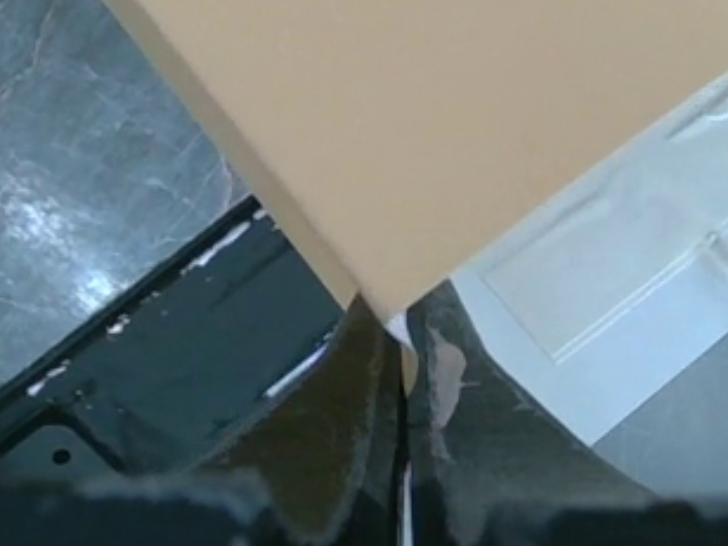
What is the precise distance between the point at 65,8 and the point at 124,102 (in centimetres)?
3.7

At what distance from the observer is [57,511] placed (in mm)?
35

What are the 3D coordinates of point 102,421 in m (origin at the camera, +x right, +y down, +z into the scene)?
(-0.096, 0.054, 0.393)

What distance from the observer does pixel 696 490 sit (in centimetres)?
50.2

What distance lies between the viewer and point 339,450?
3.35 inches

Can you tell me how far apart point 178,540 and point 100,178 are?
339 mm

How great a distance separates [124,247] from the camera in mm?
372

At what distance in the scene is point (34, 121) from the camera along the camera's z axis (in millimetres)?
345

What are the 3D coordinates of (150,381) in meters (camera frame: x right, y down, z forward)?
(-0.079, 0.040, 0.393)

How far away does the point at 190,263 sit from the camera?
0.382 m

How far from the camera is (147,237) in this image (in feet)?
1.223

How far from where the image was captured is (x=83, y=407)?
389mm

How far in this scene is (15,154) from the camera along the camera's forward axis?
0.347 meters

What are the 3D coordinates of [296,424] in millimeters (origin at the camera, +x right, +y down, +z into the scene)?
(-6, 13, 91)
